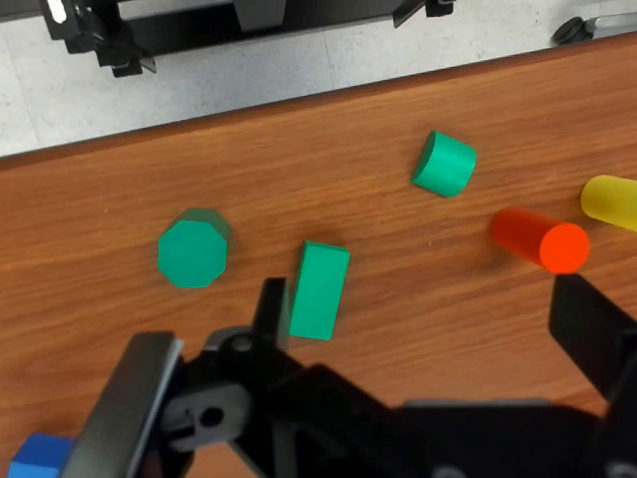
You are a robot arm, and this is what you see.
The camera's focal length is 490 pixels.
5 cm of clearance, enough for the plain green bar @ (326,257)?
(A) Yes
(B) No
(A) Yes
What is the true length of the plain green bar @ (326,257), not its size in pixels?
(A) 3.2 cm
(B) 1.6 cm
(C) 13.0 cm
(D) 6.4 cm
(D) 6.4 cm
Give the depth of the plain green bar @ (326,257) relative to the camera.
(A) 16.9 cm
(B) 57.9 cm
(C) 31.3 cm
(C) 31.3 cm
